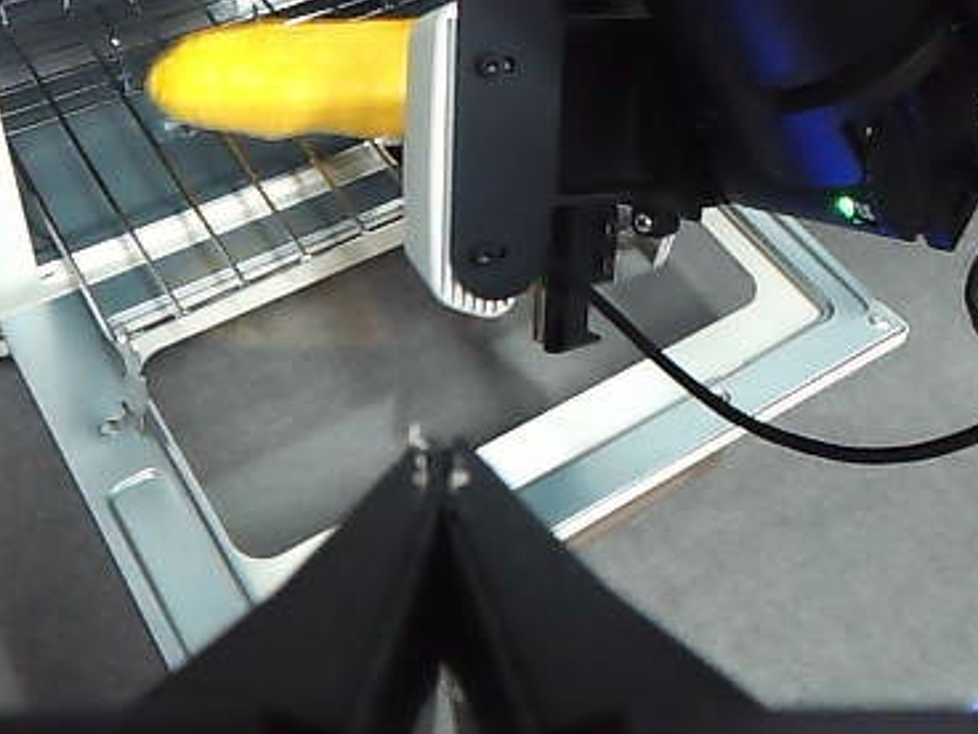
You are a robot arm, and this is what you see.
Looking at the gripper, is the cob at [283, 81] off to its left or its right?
left

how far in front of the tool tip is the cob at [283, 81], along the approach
9.5 inches

